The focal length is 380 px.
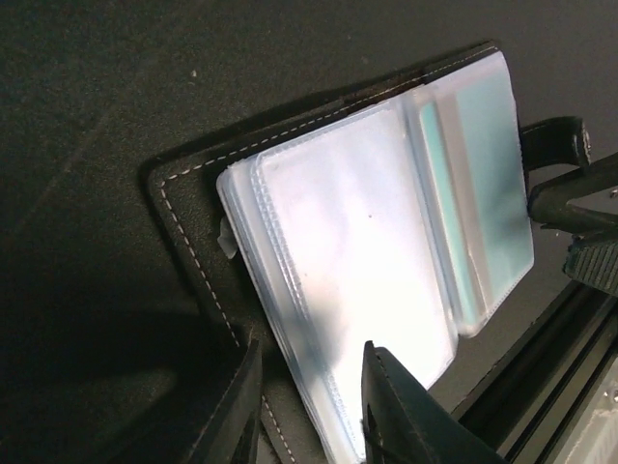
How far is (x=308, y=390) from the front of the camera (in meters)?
0.102

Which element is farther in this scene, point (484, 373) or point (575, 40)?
point (575, 40)

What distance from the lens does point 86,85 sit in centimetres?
7.4

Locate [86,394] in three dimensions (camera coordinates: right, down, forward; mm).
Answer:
(-47, 33, 78)

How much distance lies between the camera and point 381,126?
4.28 inches

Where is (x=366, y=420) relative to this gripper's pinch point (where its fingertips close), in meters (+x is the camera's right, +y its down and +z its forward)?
(0.012, 0.008, -0.011)

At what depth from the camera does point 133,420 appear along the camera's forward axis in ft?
0.275

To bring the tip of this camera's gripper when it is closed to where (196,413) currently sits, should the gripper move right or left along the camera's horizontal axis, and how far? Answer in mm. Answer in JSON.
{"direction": "left", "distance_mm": 19}

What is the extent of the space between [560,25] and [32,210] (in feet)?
0.813

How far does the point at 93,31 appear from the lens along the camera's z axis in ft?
0.244

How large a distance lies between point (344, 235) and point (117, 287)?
0.056 meters

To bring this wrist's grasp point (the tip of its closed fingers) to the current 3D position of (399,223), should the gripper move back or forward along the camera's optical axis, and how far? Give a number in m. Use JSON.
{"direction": "forward", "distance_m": 0.020}

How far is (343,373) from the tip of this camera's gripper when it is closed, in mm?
15

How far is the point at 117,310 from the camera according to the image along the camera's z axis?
0.265 feet

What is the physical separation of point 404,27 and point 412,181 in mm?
54

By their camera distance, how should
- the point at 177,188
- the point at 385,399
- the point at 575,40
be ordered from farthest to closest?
the point at 575,40, the point at 177,188, the point at 385,399

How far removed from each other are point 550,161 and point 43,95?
0.586 feet

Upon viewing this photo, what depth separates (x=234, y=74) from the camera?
93 mm

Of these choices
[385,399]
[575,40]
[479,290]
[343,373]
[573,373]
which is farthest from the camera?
[573,373]

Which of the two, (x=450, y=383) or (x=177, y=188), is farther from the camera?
(x=450, y=383)

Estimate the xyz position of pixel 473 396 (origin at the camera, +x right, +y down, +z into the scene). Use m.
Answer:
(0.089, 0.087, 0.204)

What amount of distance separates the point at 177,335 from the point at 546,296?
0.673 ft

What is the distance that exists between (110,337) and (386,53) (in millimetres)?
114

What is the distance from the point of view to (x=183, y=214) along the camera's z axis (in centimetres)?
8.8

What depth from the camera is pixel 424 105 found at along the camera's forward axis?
0.394ft

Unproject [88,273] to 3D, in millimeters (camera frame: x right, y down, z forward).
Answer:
(-45, 8, 77)

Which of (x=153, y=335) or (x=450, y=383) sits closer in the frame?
(x=153, y=335)
